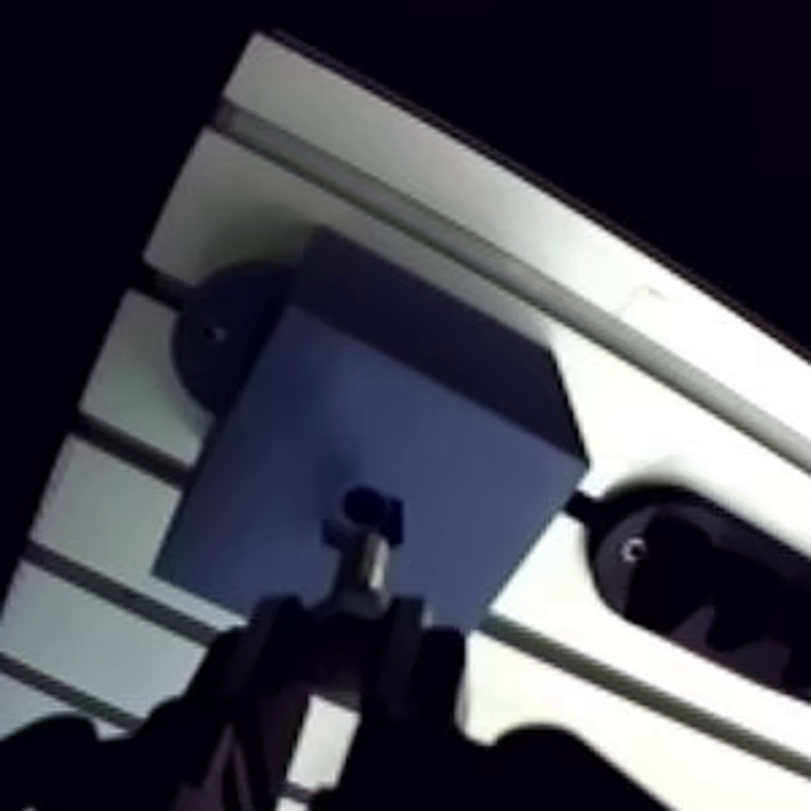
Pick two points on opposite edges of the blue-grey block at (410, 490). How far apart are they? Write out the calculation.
Real size: about 7.3 cm
Opposite edges: (235, 399), (525, 551)
Size in the image = sqrt((525 - 235)^2 + (551 - 399)^2) = 327 px
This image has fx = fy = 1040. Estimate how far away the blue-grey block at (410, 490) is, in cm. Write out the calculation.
Depth = focal length * real size / size in the image = 1040 * 7.3 / 327 = 23.2 cm
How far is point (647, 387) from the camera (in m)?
0.295
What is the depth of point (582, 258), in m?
0.274
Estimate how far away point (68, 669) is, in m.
0.326
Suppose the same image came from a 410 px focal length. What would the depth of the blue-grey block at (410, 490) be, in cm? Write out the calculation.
Depth = focal length * real size / size in the image = 410 * 7.3 / 327 = 9.2 cm
